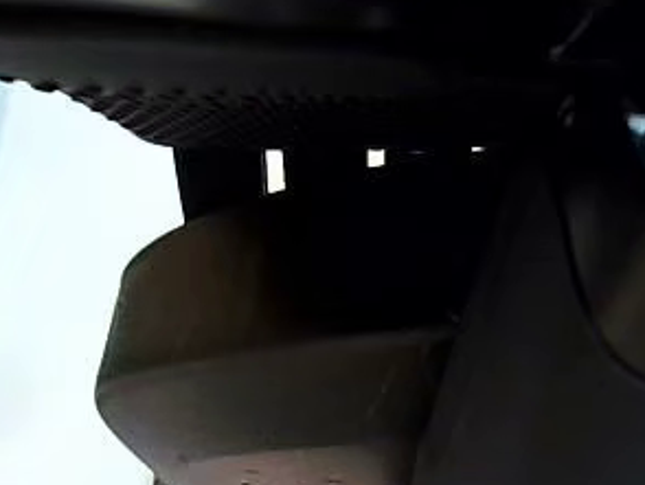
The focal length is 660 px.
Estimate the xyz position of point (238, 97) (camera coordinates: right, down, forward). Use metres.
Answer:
(-0.009, -0.015, 0.070)

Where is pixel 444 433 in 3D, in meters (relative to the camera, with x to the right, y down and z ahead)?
(0.016, 0.024, 0.083)

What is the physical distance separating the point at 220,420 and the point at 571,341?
5.4cm

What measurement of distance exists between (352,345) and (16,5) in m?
0.051

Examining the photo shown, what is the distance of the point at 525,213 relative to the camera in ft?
0.214

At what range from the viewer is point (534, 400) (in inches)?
2.66

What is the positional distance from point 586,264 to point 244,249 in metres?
0.050

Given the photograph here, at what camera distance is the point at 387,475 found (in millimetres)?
97

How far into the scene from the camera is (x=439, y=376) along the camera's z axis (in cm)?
8.3

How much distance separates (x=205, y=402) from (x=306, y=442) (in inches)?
0.61

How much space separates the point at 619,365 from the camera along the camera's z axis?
61 mm

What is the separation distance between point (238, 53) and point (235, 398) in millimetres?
51

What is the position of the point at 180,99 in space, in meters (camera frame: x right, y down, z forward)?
(-0.015, -0.015, 0.073)

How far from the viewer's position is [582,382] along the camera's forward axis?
0.064 meters

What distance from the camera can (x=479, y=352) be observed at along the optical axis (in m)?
0.073

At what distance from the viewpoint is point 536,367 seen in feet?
0.218

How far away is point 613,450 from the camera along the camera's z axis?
0.065m
